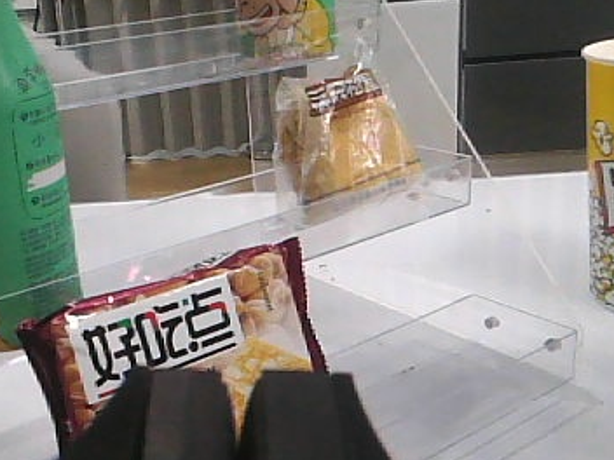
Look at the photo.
The distance between the lens and the point at [314, 448] is 0.09 meters.
The distance between the lens and the point at [37, 201] is 0.36 meters.
The depth at the point at [377, 340] is 0.59 meters.
Measured in 3D, the distance from the point at [14, 288] to the point at [416, 384] is 0.27 meters.
The range from the camera to the point at [14, 288] is 0.37 meters.
Between the point at [320, 72] and the point at [506, 448], the one that comes first in depth is the point at [506, 448].
A straight line from the point at [320, 72] to the point at [377, 340] would be 0.19 meters long.
